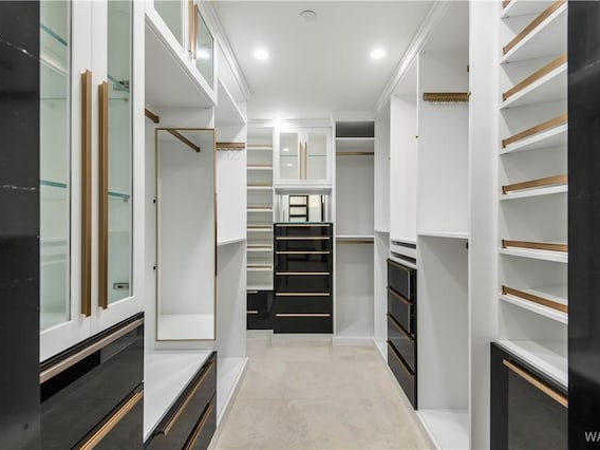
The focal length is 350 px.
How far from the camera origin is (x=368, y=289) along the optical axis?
430 cm

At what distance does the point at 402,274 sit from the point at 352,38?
5.66 ft

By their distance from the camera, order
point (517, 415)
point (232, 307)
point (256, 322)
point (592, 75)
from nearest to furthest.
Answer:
point (592, 75) → point (517, 415) → point (232, 307) → point (256, 322)

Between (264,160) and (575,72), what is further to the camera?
(264,160)

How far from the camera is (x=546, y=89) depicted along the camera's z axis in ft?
4.18

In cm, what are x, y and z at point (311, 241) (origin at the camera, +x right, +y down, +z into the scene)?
(13, 19, 403)

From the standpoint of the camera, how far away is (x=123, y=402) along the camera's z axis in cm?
108

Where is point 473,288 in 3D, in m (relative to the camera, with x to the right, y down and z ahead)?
(0.76, 0.28, 1.53)

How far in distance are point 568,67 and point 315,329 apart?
355 centimetres

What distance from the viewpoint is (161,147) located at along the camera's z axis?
210 centimetres

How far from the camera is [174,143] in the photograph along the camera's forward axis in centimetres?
214

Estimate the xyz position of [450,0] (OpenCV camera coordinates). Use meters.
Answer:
(0.80, -1.19, 1.85)

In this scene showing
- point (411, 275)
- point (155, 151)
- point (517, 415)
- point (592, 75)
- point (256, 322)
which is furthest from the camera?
point (256, 322)

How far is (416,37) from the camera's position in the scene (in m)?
2.36

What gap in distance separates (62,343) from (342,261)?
3.68m

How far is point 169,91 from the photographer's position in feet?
6.25

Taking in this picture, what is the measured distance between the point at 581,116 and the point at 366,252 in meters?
3.46

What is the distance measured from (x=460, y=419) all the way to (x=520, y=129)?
5.95 ft

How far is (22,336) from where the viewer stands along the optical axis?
603 mm

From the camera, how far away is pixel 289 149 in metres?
4.24

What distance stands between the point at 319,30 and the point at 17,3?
203cm

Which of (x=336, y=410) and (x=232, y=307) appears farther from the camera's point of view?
(x=232, y=307)

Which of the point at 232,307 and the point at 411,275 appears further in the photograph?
the point at 232,307
